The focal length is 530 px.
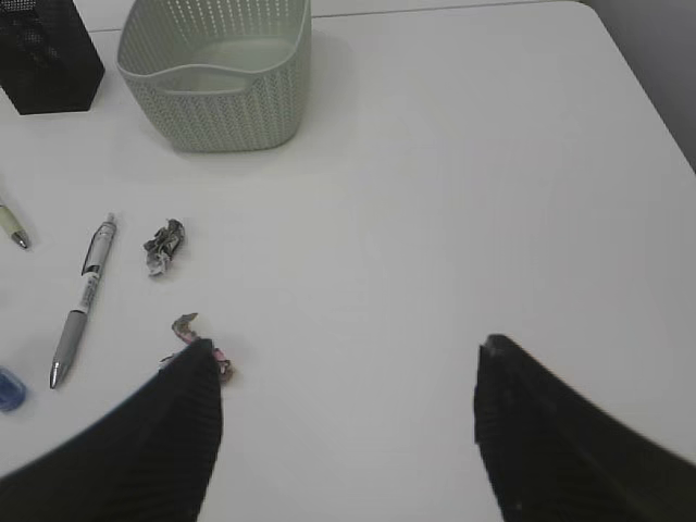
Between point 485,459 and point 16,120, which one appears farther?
point 16,120

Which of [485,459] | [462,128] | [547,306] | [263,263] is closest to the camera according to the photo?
[485,459]

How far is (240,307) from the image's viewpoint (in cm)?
39.4

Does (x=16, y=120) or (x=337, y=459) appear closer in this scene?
(x=337, y=459)

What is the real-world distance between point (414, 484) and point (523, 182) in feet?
0.86

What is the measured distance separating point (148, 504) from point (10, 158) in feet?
1.73

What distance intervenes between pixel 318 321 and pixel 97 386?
15.3cm

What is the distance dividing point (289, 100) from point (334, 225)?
0.12 m

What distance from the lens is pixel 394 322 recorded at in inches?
14.94

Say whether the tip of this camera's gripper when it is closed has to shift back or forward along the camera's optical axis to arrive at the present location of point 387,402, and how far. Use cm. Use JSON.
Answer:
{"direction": "forward", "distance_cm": 22.4}

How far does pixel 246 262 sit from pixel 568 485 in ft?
1.18

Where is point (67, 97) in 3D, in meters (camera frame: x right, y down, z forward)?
(-0.279, -0.141, 0.531)

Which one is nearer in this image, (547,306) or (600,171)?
(547,306)

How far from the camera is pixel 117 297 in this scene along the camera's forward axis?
1.326ft

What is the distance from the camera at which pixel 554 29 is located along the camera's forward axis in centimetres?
58.8

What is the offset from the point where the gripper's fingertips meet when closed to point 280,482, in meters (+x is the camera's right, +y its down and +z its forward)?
(-0.041, 0.118, 0.198)

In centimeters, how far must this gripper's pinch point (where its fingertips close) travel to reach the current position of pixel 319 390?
24.3

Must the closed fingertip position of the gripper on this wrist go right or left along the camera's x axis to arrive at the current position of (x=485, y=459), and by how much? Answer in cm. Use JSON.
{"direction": "right", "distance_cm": 3.0}

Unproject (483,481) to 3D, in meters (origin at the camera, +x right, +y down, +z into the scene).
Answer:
(0.078, 0.141, 0.314)

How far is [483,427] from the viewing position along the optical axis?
113 mm

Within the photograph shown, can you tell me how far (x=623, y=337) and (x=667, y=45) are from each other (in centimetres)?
36.2

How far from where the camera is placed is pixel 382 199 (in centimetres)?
45.1

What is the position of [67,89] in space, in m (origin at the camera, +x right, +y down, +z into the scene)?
(-0.275, -0.147, 0.524)

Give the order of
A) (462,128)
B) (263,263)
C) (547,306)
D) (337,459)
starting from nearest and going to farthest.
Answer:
(337,459)
(547,306)
(263,263)
(462,128)

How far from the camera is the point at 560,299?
15.14 inches

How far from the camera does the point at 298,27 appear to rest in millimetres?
579

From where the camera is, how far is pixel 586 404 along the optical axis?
8.9cm
